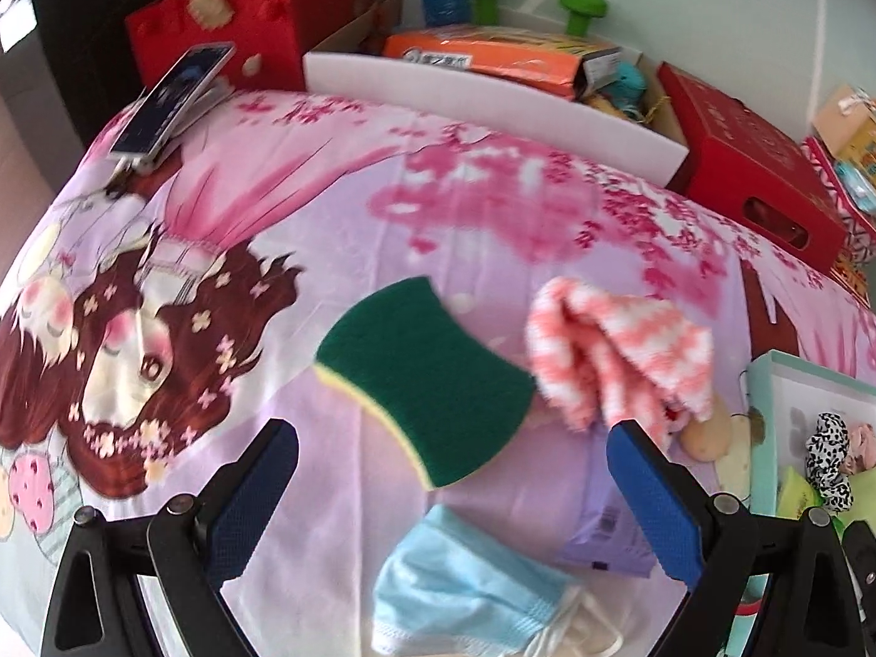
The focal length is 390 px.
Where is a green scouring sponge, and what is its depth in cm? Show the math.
Pixel: (427, 380)
Edges: (357, 303), (498, 453)
Size in the image = √((498 − 357)² + (453 − 303)²) = 206 px
Real size ≈ 9.8 cm
Depth = focal length × real size ÷ size in the image = 390 × 9.8 ÷ 206 = 18.6 cm
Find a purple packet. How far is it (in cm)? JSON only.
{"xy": [602, 518], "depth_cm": 16.0}
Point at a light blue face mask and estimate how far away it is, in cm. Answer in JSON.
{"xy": [471, 599], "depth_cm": 13.3}
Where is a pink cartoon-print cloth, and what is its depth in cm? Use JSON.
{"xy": [339, 211], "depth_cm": 25.4}
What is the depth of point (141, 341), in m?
0.187
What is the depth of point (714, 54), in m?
0.412
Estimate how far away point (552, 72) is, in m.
0.292
